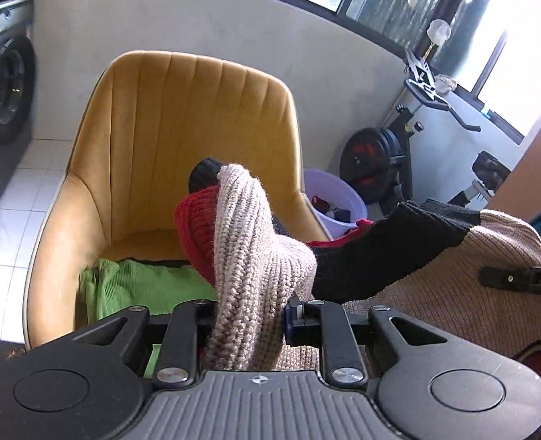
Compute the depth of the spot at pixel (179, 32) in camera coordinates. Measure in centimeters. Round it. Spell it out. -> one hundred nineteen centimetres
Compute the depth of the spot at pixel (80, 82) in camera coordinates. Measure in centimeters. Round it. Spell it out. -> one hundred sixteen centimetres
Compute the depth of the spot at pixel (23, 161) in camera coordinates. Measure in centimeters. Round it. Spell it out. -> one hundred seven centimetres
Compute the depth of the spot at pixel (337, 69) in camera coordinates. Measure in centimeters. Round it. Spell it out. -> one hundred fifty-seven centimetres
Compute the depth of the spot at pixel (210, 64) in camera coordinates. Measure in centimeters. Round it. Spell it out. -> forty-eight centimetres
